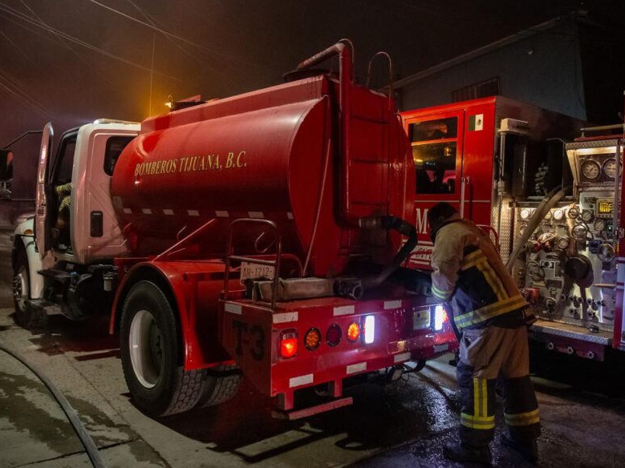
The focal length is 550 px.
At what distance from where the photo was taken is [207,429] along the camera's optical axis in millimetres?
4543

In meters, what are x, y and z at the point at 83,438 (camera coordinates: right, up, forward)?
(-1.66, -1.49, 4.12)

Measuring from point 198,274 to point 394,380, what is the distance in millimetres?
1832

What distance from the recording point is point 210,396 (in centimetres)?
462

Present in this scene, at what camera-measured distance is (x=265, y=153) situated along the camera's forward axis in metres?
4.22

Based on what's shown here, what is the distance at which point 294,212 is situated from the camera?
410 cm

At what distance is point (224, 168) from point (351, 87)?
1243 mm

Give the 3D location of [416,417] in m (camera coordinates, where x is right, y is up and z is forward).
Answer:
(0.90, -1.59, 4.77)

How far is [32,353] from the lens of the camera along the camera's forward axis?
682 centimetres

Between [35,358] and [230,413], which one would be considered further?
[35,358]

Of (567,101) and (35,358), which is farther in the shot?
(567,101)

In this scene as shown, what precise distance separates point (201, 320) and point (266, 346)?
37.9 inches

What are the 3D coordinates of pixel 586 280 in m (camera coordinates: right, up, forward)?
(2.77, -0.47, 5.49)

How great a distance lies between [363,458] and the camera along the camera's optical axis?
397cm

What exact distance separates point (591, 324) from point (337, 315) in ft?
10.2

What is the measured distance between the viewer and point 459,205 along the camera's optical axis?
6.30 meters

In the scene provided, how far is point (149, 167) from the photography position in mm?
5739

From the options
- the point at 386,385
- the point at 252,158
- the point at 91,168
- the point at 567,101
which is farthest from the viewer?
the point at 567,101

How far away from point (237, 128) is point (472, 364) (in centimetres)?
264

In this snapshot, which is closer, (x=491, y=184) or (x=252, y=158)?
(x=252, y=158)

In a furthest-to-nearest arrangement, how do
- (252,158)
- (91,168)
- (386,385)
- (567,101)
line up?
(567,101), (91,168), (386,385), (252,158)

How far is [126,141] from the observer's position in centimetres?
705

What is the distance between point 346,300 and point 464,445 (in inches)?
51.8
